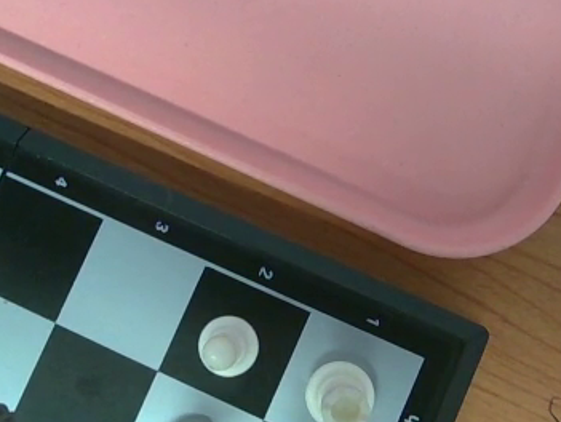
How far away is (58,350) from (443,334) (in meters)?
0.10

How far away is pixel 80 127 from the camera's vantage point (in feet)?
0.64

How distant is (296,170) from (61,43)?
0.08 metres

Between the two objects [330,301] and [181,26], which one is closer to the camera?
[330,301]

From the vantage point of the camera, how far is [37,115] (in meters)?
0.20

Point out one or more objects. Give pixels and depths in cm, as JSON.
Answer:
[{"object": "pink tray", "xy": [246, 39], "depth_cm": 19.4}]

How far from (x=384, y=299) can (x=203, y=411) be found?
0.188 feet

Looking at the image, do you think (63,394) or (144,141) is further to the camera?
(144,141)

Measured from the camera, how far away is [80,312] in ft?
0.56

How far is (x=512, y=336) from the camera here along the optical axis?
7.17 inches

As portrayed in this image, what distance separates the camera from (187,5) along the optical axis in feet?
0.64

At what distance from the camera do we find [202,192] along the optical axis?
7.46 inches

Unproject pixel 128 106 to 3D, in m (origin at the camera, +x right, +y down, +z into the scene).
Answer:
(-0.044, -0.030, 0.183)

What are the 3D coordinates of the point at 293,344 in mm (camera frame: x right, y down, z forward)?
(3, 36, 169)

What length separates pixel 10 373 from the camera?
0.17 meters

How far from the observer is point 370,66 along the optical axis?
192mm

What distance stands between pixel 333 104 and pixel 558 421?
4.48 inches
